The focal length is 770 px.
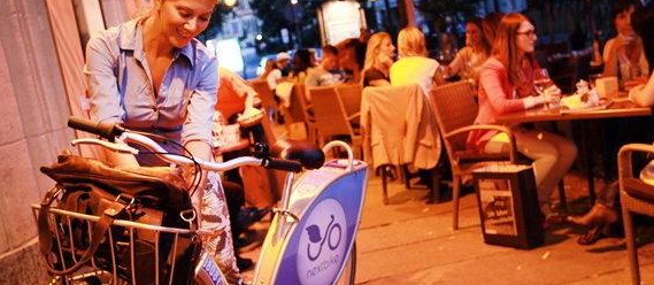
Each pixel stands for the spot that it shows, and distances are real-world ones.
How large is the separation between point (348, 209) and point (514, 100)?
250cm

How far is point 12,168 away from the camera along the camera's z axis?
3.51m

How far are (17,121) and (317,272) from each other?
160 cm

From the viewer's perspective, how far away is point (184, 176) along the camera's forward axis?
263cm

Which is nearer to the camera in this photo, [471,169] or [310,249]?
[310,249]

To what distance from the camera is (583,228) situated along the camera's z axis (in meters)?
5.52

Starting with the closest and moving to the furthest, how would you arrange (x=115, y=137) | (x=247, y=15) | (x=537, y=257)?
(x=115, y=137) < (x=537, y=257) < (x=247, y=15)

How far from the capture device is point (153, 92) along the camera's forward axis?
10.1 ft

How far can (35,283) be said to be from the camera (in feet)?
11.5

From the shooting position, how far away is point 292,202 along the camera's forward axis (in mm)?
3257

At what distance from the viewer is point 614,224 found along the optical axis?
17.1ft

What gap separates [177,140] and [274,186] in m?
2.88

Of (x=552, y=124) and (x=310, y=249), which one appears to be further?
(x=552, y=124)

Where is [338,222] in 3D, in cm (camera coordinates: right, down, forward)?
(5, 37, 353)

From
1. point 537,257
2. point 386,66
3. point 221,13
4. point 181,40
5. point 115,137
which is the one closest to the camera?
point 115,137

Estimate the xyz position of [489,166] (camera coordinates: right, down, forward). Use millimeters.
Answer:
(1167, 170, 5551)

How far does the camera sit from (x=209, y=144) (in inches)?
116

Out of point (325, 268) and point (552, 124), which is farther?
point (552, 124)

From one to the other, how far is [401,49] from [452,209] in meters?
2.07

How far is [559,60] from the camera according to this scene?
37.1ft

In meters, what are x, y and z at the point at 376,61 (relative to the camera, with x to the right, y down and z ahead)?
(0.58, -0.96, 9.10)

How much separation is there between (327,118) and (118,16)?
4.36m

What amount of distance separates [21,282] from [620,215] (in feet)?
12.3
